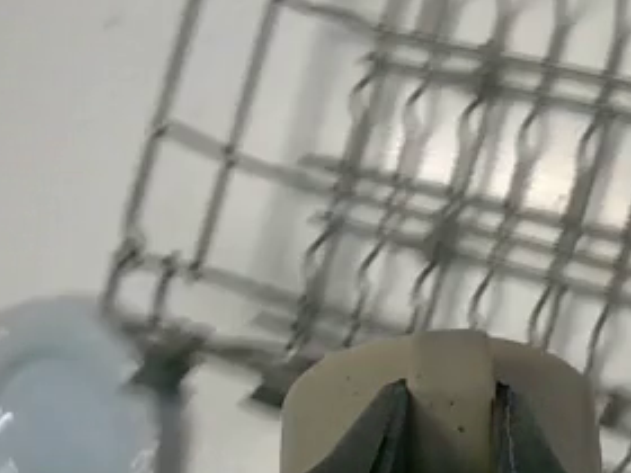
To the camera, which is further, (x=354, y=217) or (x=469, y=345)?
(x=354, y=217)

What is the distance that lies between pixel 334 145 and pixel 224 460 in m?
0.17

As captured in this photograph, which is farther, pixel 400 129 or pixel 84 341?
pixel 84 341

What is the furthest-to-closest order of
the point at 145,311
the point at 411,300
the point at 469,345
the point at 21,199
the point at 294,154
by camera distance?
the point at 21,199 > the point at 145,311 > the point at 294,154 > the point at 411,300 > the point at 469,345

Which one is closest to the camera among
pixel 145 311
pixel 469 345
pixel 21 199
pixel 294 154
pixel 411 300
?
pixel 469 345

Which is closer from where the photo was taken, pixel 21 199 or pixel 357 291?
pixel 357 291

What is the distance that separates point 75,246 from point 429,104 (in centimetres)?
22.1

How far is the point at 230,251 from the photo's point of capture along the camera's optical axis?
0.48m

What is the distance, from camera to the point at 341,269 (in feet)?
1.48

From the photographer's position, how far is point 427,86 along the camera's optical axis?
445mm

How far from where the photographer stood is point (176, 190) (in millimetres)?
505

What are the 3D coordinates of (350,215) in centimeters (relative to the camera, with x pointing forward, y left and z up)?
(45.2, -1.8, 1.0)

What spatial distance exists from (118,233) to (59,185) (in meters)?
0.05

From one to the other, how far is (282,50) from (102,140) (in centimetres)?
12.0

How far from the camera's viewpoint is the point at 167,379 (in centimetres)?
38.3

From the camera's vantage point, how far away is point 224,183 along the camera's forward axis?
0.49m

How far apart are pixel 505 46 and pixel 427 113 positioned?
51 mm

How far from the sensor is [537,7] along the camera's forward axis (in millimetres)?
426

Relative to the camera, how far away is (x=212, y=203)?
49.1 centimetres

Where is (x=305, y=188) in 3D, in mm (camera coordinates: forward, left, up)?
(467, 4, 24)

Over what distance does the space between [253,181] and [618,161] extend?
0.628 ft

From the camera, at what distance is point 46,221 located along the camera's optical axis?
0.54m

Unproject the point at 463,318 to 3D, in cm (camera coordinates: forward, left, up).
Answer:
(41.8, -7.0, -3.9)
